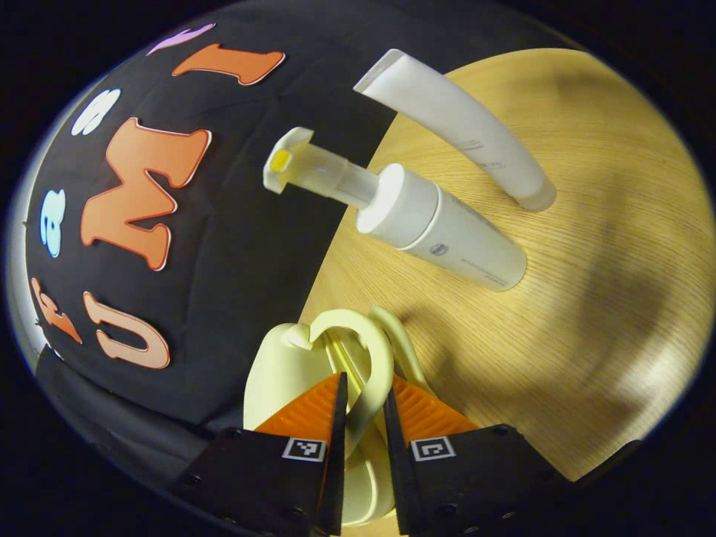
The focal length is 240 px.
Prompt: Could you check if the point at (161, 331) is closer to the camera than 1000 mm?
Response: Yep.

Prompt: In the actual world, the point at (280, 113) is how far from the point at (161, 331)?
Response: Around 772 mm.

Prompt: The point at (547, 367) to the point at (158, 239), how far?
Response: Around 735 mm.

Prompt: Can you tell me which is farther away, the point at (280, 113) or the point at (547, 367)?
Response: The point at (280, 113).

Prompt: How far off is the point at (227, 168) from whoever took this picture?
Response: Around 462 mm.

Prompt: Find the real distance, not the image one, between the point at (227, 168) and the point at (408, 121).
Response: Around 444 mm.

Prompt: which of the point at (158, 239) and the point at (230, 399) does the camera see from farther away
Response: The point at (230, 399).

